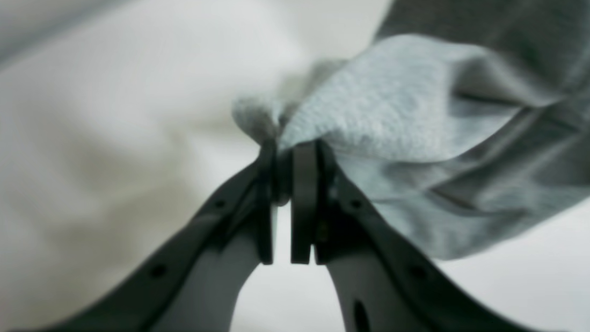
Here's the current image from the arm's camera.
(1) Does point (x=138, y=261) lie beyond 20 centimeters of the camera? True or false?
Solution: true
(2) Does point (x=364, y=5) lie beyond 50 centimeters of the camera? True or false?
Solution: false
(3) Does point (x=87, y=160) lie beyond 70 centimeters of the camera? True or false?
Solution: false
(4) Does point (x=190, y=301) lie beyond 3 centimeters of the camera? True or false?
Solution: true
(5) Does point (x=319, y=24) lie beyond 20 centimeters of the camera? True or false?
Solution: true
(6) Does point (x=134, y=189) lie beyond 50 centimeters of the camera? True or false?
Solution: false
